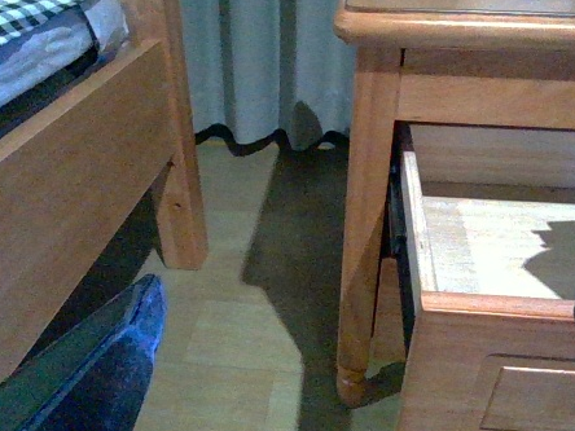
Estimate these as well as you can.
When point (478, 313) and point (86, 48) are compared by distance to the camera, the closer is point (478, 313).
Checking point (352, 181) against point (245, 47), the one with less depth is point (352, 181).
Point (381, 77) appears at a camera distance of 389 millimeters.
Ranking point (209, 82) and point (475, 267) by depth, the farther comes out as point (209, 82).
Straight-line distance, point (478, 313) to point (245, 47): 871 millimeters.
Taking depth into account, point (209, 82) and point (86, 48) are 597 millimeters apart.
